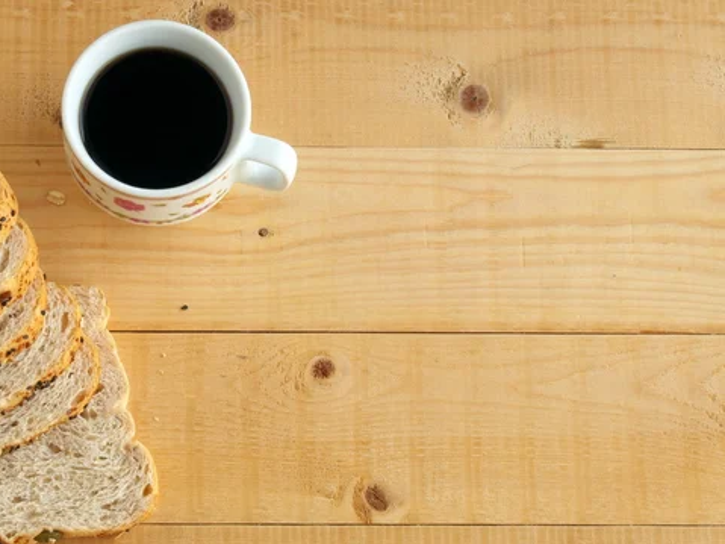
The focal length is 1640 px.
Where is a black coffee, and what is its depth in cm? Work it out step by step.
Position in the image: (156, 118)
Endpoints: (82, 118), (229, 120)
Size in pixels = sqrt((229 - 82)^2 + (120 - 118)^2) = 147 px
Physical size ≈ 6.8 cm
Distance = focal length * physical size / size in pixels = 1640 * 6.8 / 147 = 75.9 cm
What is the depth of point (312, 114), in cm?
82.9
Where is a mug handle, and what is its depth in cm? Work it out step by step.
Position in the image: (267, 162)
Endpoints: (242, 156), (295, 171)
Size in pixels = sqrt((295 - 242)^2 + (171 - 156)^2) = 55 px
Physical size ≈ 2.5 cm
Distance = focal length * physical size / size in pixels = 1640 * 2.5 / 55 = 74.5 cm
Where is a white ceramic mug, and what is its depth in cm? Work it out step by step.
Position in the image: (205, 188)
Endpoints: (71, 70), (283, 188)
Size in pixels = sqrt((283 - 71)^2 + (188 - 70)^2) = 243 px
Physical size ≈ 11.2 cm
Distance = focal length * physical size / size in pixels = 1640 * 11.2 / 243 = 75.6 cm
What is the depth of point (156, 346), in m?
0.809
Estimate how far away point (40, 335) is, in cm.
77.1
